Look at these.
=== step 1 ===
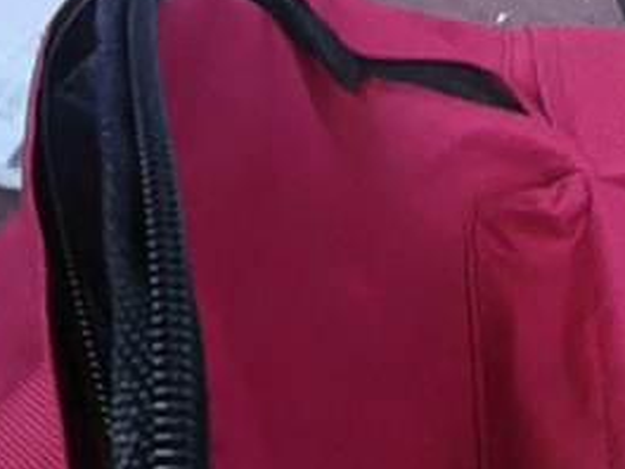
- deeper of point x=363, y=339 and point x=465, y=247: point x=465, y=247
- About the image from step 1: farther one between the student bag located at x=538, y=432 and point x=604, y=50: point x=604, y=50
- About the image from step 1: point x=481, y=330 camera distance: 23.9 cm
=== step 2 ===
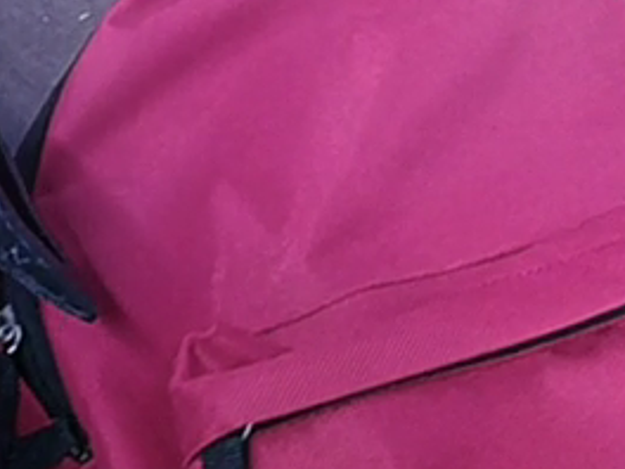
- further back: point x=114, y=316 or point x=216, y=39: point x=216, y=39
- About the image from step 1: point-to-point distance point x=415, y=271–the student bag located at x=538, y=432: 5.8 cm
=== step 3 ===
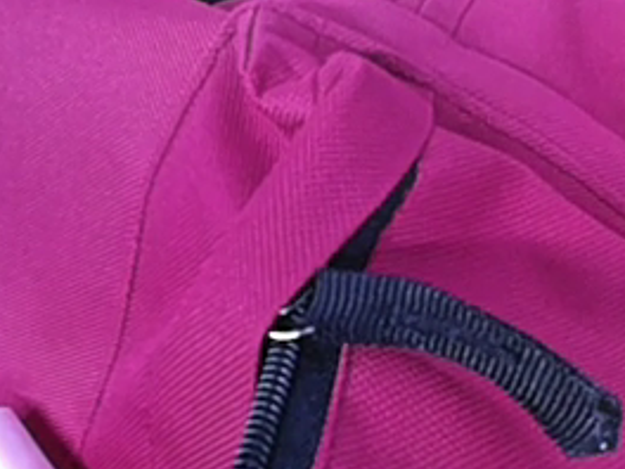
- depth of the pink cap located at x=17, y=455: 17.4 cm
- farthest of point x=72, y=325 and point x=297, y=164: point x=72, y=325
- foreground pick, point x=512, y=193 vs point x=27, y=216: point x=512, y=193
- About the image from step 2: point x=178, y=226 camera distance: 23.9 cm
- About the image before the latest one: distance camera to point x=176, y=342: 22.1 cm
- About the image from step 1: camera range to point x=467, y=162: 25.6 cm
